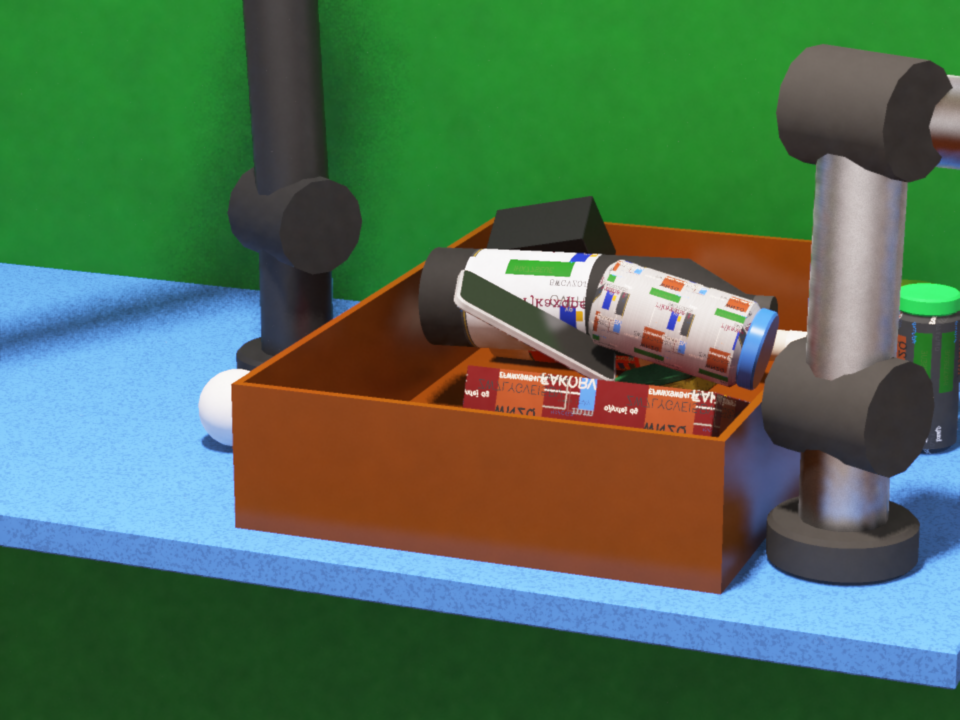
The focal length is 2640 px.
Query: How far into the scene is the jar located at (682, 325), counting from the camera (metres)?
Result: 2.16 m
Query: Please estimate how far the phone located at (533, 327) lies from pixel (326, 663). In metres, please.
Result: 0.79 m
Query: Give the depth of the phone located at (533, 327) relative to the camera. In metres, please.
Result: 2.20 m
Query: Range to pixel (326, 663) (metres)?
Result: 2.88 m
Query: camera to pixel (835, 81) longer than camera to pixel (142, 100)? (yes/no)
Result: no
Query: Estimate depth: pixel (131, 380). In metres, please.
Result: 2.48 m
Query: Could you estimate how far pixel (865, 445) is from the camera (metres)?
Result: 1.94 m
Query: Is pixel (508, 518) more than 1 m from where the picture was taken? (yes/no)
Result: yes
